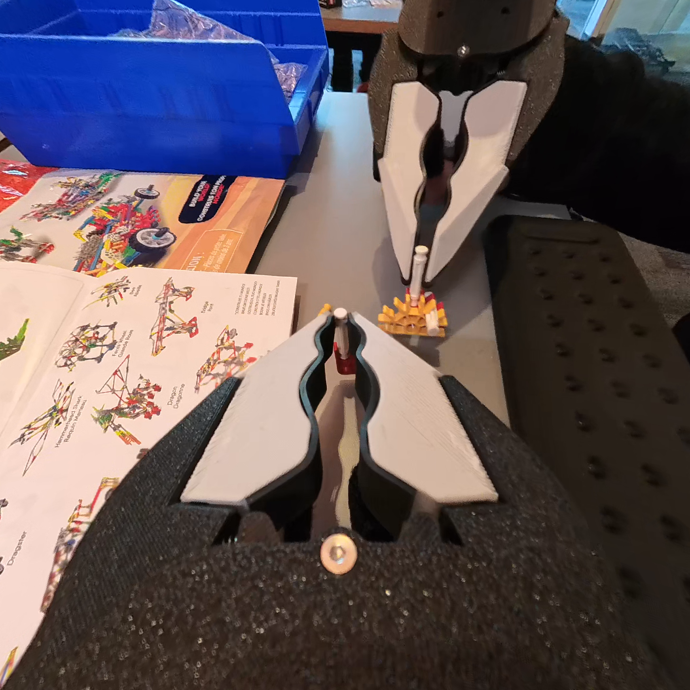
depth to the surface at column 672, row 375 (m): 0.174
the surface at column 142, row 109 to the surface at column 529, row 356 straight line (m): 0.357
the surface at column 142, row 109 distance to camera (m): 0.273
